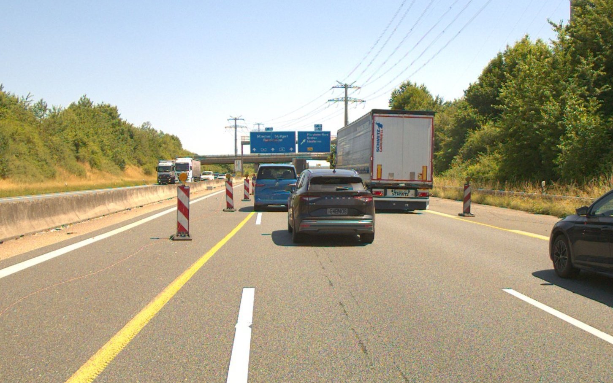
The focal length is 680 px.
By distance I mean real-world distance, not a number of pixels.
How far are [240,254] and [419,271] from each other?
368 centimetres

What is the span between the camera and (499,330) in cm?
674

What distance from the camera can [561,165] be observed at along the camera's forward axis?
3393 centimetres

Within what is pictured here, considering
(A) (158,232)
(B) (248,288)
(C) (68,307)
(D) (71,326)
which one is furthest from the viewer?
(A) (158,232)

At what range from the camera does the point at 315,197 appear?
46.7ft

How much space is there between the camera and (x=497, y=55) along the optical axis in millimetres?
63781

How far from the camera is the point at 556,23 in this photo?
4359 centimetres

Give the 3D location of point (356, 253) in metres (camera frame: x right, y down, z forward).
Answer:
(0.97, 1.14, 13.23)

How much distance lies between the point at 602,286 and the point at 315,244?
6650mm

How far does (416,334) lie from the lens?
6.70 metres

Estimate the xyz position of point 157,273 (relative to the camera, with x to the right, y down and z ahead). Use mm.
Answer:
(-2248, 1189, 10347)

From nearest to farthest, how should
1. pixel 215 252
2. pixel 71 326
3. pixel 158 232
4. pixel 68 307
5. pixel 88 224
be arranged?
1. pixel 71 326
2. pixel 68 307
3. pixel 215 252
4. pixel 158 232
5. pixel 88 224

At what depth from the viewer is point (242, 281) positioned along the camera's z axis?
32.0ft

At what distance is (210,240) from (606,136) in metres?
23.9

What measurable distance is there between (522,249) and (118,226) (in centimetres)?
1135

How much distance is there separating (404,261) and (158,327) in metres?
6.20

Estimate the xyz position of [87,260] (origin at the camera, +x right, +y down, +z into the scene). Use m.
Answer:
(-3.81, 1.14, 11.92)

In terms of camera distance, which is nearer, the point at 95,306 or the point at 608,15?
the point at 95,306

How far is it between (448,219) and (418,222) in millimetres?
2658

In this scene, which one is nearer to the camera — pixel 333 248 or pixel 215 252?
pixel 215 252

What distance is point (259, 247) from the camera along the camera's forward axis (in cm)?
1421

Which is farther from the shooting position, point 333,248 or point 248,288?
point 333,248

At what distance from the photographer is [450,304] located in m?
8.26
